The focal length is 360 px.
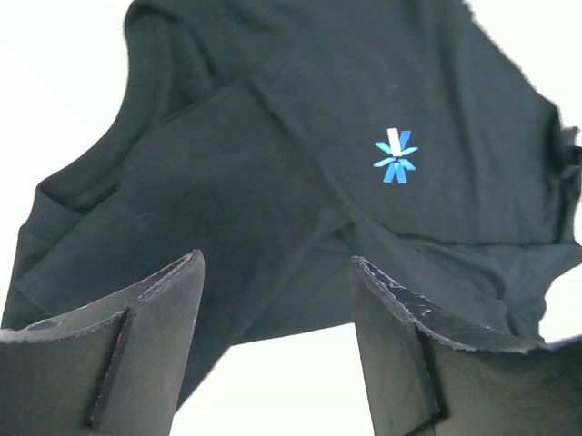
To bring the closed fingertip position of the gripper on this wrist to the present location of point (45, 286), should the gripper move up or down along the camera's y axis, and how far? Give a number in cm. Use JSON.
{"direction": "down", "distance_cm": 2.4}

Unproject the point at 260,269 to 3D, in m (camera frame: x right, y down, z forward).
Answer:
(-0.024, 0.040, 0.289)

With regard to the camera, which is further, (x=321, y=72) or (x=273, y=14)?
(x=321, y=72)

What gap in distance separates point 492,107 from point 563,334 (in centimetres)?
45.6

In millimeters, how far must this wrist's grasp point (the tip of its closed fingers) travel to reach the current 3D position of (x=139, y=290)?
61

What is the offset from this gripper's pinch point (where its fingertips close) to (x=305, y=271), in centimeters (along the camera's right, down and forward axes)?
(2.0, 2.8, 16.9)

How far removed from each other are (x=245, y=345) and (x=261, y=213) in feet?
0.375

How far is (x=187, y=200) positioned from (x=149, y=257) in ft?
0.157

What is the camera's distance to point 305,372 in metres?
0.339

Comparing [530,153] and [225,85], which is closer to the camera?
[225,85]

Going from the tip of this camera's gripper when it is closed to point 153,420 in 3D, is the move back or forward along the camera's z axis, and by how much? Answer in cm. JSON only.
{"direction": "back", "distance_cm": 5.1}

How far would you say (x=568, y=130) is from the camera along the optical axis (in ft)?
1.644

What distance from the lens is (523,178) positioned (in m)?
0.464

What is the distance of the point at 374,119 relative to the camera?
0.326m

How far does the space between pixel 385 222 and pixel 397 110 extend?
0.108 m

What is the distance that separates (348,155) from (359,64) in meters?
0.079

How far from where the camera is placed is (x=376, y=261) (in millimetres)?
356

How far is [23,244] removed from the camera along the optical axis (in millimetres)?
213

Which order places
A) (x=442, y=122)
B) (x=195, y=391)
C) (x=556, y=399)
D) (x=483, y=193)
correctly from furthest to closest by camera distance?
(x=483, y=193) → (x=442, y=122) → (x=195, y=391) → (x=556, y=399)

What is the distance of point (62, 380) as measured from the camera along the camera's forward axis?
0.059m

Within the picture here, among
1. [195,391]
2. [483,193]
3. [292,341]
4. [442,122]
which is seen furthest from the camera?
[483,193]

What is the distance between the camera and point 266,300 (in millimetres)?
296

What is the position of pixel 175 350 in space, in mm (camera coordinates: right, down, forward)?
(-37, 42, 114)

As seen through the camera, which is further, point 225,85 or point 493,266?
point 493,266

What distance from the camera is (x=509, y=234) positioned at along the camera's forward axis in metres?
0.472

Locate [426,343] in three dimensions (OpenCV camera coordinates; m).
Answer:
(0.026, 0.023, 0.067)

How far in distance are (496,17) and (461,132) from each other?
0.426 feet
